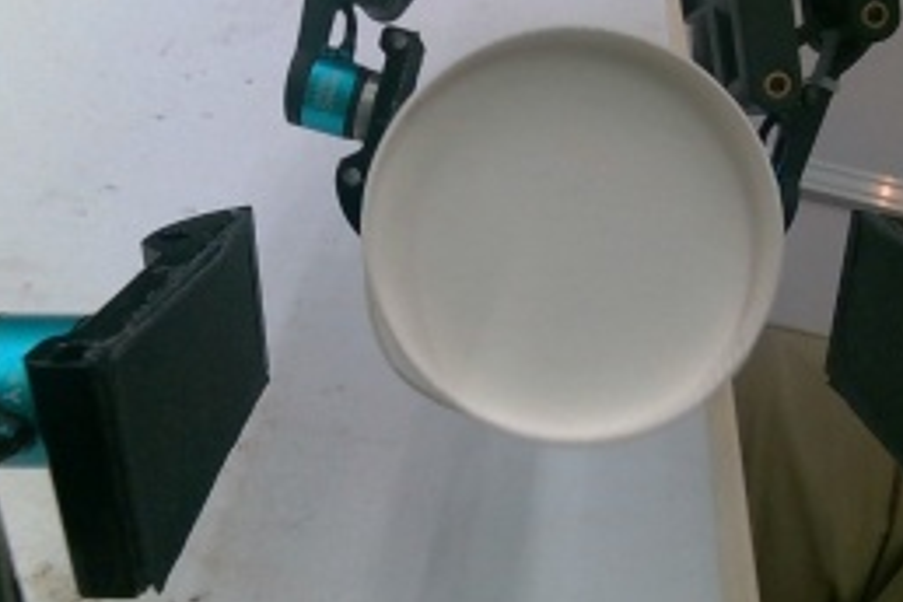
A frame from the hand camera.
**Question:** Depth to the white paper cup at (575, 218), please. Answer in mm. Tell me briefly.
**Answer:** About 103 millimeters.

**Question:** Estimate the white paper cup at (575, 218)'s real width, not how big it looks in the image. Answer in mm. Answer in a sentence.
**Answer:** It's about 56 millimeters across.

